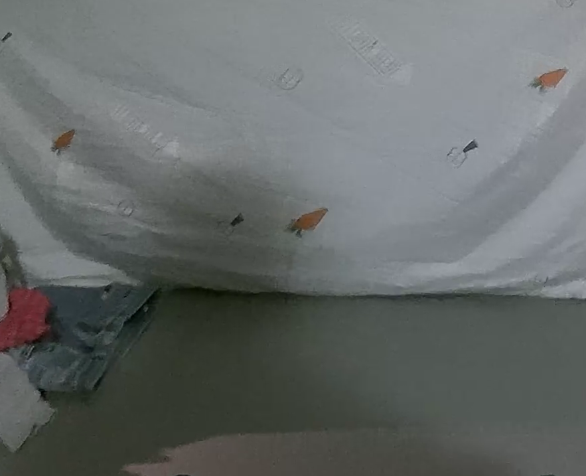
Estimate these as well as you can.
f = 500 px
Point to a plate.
This photo doesn't show any plate.
From where this photo was taken, how far away is the spot at pixel (532, 27)? Answer in inches. Round it. Use a full sentence.
The spot at pixel (532, 27) is at a depth of 30 inches.
Is a backdrop sheet visible?
Yes
